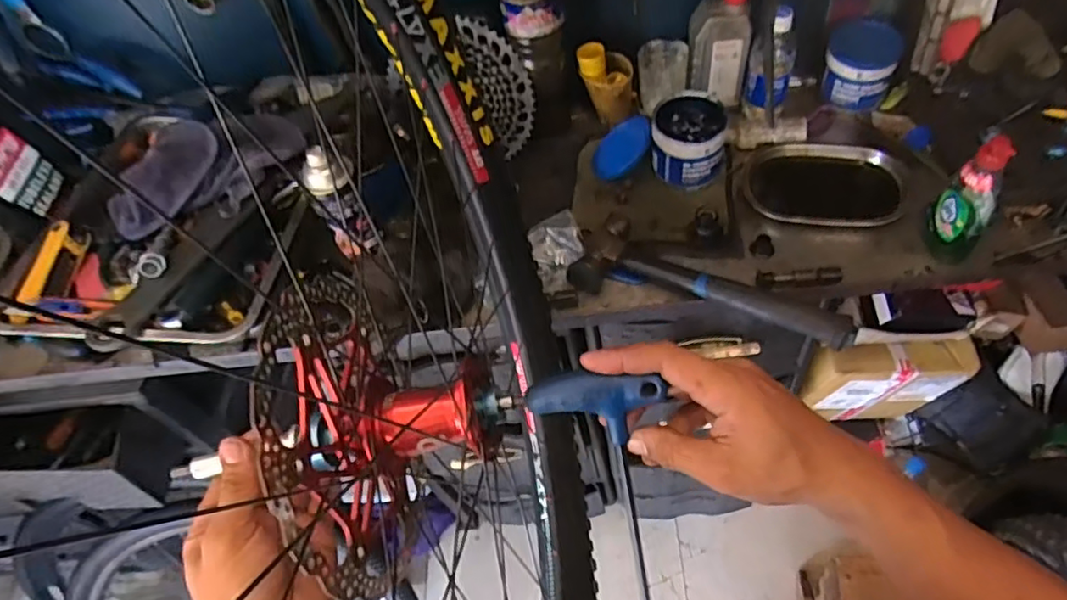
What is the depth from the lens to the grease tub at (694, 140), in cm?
84.7
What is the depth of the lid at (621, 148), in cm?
88.2
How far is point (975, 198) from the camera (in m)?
0.69
